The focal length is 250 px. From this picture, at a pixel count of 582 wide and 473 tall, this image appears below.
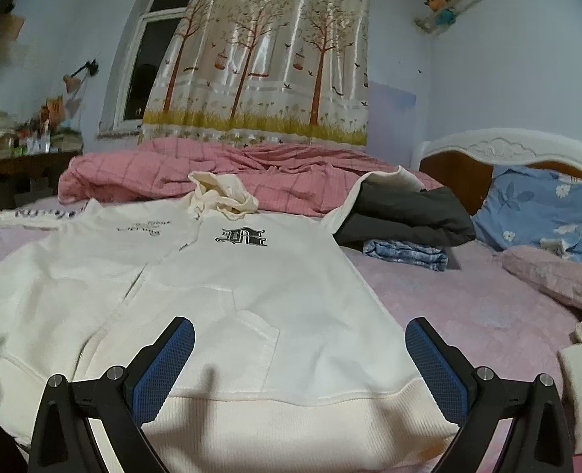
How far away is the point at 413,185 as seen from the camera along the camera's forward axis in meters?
0.55

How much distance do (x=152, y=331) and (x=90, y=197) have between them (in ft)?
2.90

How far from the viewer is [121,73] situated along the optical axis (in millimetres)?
1284

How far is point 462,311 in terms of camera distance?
0.986ft

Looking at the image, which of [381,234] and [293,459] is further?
[381,234]

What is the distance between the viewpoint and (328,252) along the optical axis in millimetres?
442

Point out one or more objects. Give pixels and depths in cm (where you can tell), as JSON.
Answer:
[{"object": "hoodie", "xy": [227, 297], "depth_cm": 26.8}, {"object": "blue pillow", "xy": [548, 215]}, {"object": "crumpled pink checked quilt", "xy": [273, 180], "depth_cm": 85.5}, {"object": "white headboard", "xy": [507, 149], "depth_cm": 77.5}]

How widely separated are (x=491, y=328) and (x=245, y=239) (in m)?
0.49

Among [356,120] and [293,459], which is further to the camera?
[356,120]

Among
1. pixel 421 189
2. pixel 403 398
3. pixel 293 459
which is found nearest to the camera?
pixel 293 459

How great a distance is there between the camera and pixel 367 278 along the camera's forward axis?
388 millimetres

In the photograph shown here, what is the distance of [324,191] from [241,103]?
869 millimetres

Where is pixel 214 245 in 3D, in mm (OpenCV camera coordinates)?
(-147, 16, 472)

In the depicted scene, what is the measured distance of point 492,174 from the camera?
870 millimetres

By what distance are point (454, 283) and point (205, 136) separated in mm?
1455

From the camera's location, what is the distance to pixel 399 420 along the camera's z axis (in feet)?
0.42

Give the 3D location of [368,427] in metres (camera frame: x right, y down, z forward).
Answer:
(0.050, 0.124, 0.124)

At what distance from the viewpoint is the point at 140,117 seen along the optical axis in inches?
57.68
